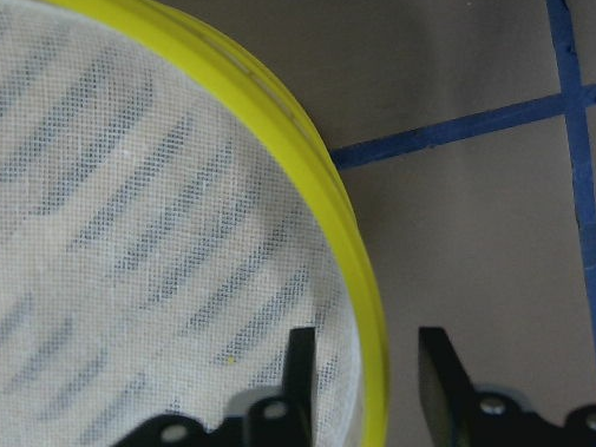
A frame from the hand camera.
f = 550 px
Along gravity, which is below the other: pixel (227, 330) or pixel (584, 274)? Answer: Pixel (584, 274)
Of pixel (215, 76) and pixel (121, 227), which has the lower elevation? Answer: Pixel (121, 227)
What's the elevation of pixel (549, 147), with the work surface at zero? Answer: 0 cm
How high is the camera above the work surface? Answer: 24 cm
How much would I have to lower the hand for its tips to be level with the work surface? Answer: 10 cm
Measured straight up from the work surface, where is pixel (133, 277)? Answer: 9 cm
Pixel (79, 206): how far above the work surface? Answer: 9 cm
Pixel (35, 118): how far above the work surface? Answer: 9 cm
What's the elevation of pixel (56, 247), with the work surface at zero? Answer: 9 cm
